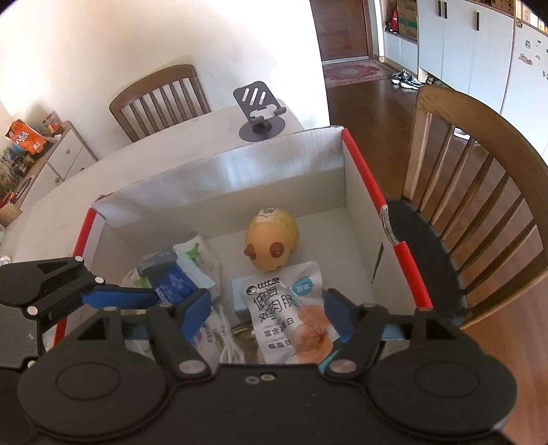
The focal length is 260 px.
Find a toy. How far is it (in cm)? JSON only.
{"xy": [272, 241], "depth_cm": 20.6}
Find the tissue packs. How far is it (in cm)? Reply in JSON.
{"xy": [182, 274], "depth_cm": 20.9}
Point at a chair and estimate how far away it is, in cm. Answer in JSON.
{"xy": [161, 99], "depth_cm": 100.4}
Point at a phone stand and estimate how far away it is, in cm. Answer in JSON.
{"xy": [259, 113], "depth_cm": 36.4}
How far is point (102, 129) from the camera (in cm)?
104.7
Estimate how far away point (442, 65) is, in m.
1.33
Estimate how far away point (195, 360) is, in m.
0.06
